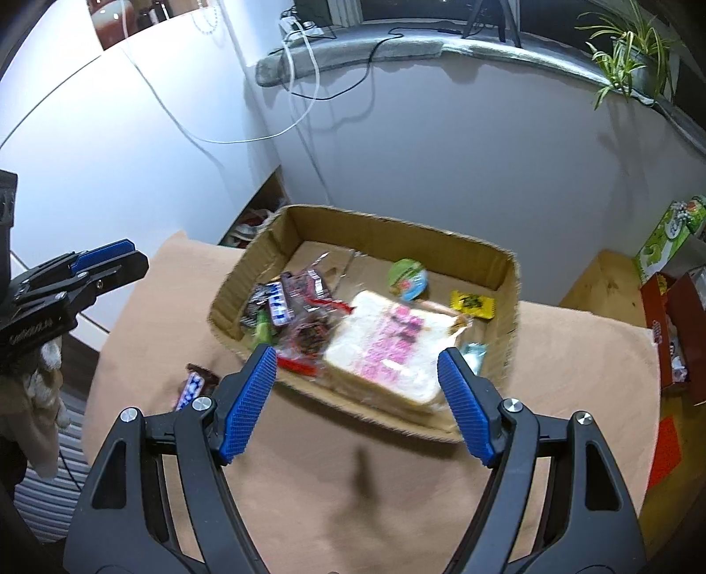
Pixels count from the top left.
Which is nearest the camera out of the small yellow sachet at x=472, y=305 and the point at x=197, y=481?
point at x=197, y=481
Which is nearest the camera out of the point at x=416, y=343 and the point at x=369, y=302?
point at x=416, y=343
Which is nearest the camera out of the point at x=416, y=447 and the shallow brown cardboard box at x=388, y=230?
point at x=416, y=447
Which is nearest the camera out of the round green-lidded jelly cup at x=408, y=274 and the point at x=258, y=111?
round green-lidded jelly cup at x=408, y=274
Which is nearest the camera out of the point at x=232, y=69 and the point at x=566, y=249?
point at x=232, y=69
